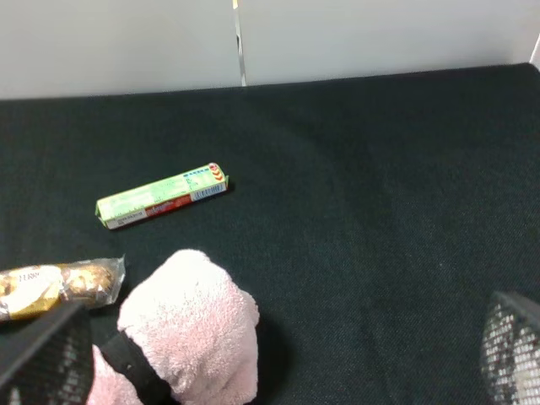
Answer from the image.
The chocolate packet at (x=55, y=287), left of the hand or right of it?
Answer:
left
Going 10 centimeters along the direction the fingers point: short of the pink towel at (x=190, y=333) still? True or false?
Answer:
True.
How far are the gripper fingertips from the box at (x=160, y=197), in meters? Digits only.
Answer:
0.412
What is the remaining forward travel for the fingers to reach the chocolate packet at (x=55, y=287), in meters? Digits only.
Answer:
0.275
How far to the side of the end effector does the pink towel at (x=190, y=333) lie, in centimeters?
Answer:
left: 5.7
